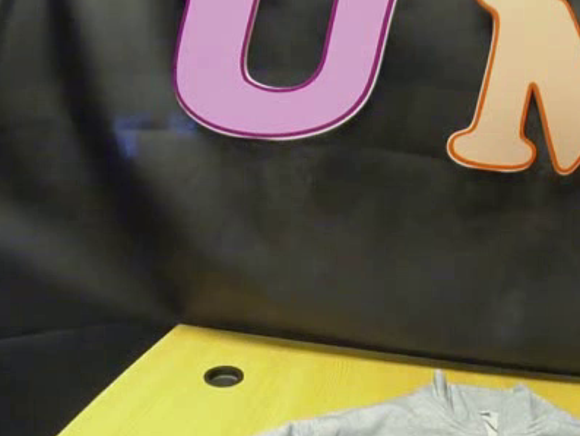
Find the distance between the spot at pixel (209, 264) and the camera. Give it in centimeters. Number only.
64.5

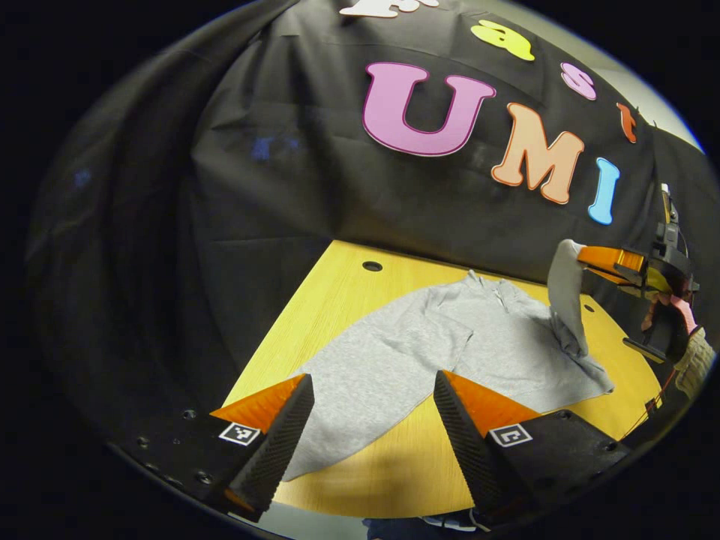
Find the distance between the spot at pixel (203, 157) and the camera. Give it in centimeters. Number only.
43.3

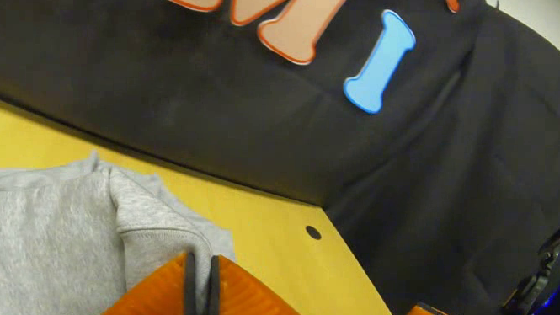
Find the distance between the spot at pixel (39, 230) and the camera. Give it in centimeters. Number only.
14.5

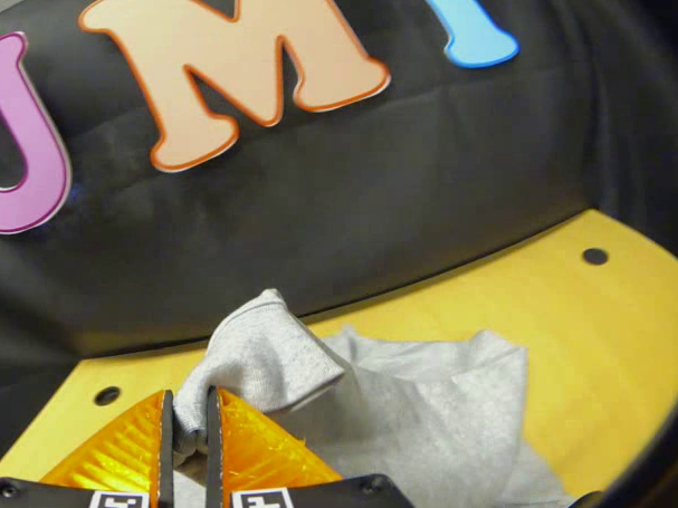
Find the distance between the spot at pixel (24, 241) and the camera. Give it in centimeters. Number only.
36.3

